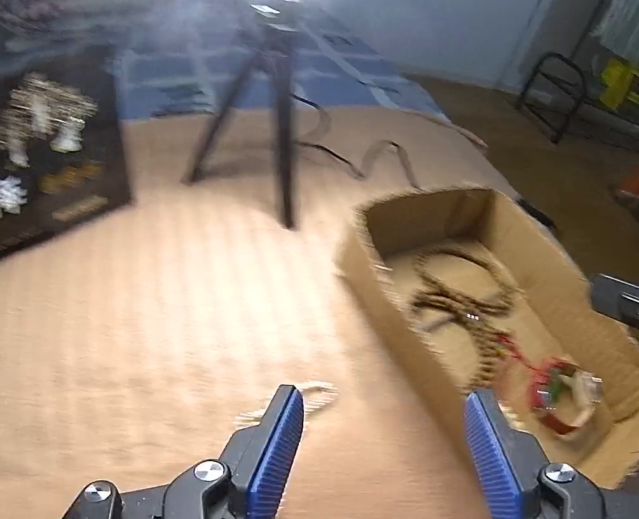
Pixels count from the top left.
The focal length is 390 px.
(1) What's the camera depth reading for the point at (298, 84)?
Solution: 61.1 centimeters
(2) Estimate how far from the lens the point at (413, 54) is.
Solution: 166.6 centimeters
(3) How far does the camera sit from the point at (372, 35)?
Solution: 154.5 centimeters
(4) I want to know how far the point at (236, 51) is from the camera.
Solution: 71.1 centimeters
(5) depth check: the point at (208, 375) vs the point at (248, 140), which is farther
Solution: the point at (248, 140)
